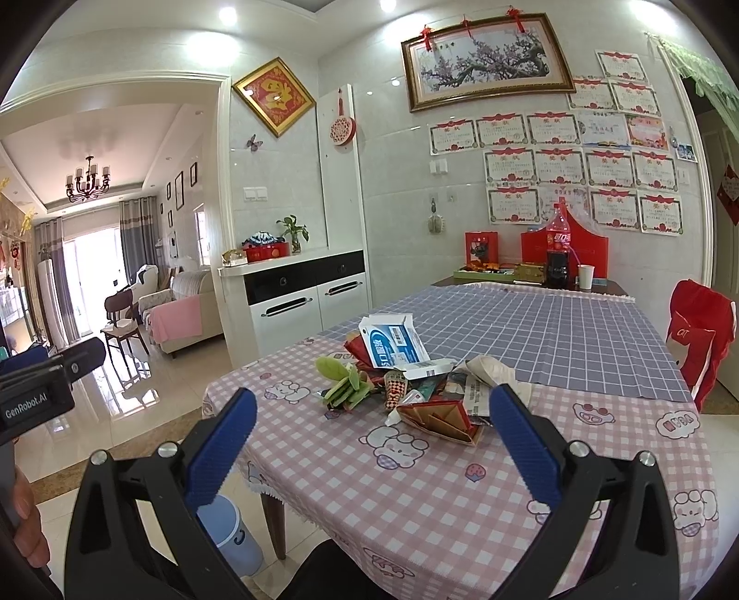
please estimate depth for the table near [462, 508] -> 0.21 m.
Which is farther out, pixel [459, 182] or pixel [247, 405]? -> Pixel [459, 182].
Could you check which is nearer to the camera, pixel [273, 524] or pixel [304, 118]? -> Pixel [273, 524].
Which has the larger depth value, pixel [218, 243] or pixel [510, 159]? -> Pixel [218, 243].
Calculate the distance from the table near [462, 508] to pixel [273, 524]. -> 0.66 m.
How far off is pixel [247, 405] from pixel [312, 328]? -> 1.51 m.
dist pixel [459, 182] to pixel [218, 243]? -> 1.42 m.
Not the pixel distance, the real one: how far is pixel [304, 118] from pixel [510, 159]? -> 1.46 m.
